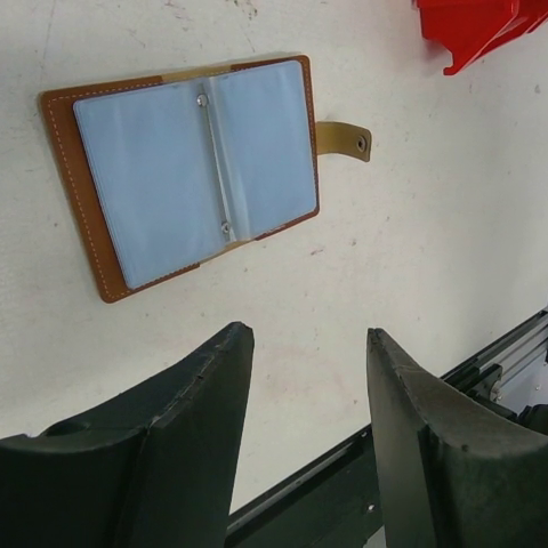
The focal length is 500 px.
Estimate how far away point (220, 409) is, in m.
0.108
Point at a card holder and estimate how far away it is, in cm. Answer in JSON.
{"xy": [186, 145], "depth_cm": 26.3}
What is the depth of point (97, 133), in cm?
22.8
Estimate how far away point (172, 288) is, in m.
0.286
